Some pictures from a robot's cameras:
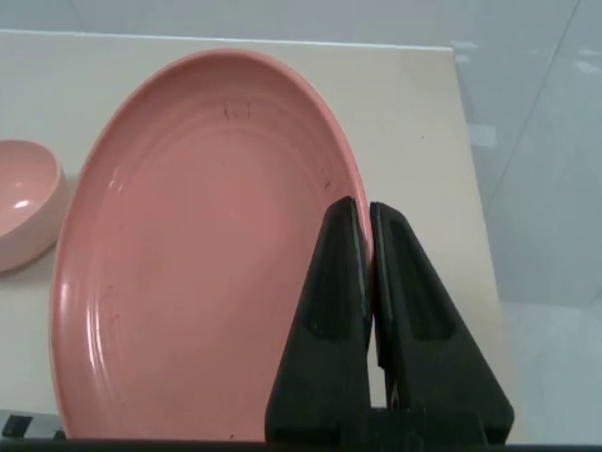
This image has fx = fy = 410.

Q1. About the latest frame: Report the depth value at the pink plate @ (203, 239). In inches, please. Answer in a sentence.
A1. The estimated depth of the pink plate @ (203, 239) from the camera is 6.7 inches.

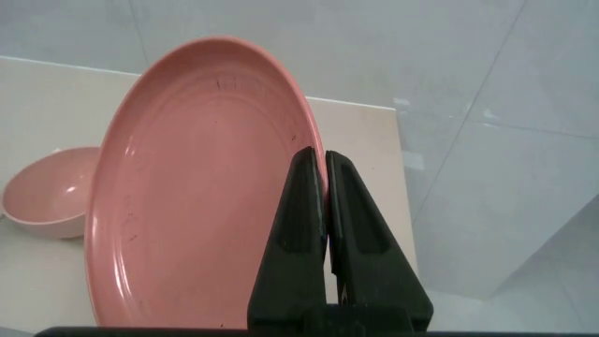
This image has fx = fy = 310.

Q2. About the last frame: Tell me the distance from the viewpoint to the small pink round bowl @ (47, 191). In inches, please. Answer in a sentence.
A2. Measured from the camera, the small pink round bowl @ (47, 191) is 17.1 inches away.

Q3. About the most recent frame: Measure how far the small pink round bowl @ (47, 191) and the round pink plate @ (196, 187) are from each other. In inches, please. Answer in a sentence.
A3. The actual distance between the small pink round bowl @ (47, 191) and the round pink plate @ (196, 187) is close to 16.0 inches.

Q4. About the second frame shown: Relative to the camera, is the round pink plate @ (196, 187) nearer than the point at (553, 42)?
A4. Yes

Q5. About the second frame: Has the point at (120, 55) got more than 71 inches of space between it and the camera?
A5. No

